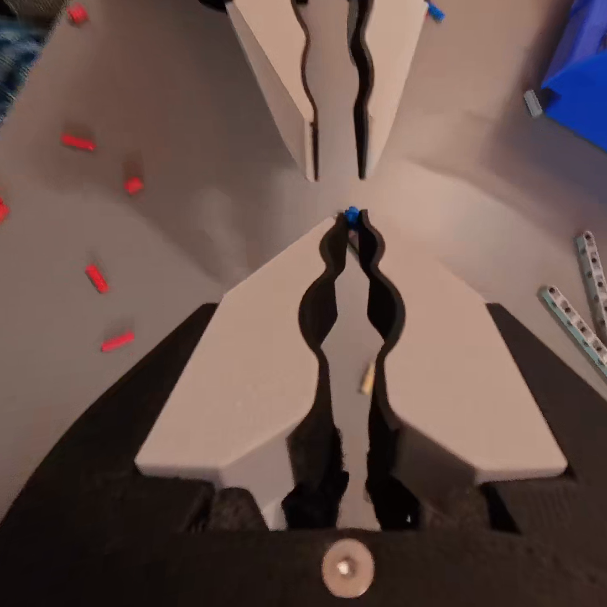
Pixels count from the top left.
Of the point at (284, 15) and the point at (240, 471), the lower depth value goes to the point at (240, 471).
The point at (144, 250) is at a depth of 9.9in.
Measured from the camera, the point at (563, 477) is 2.4in away.
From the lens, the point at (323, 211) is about 10.3in away.
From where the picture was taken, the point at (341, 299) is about 10.2in away.
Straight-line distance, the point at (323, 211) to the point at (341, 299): 2.1in.
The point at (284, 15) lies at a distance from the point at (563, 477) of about 5.9in.
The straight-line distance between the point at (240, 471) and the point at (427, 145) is 10.0in.
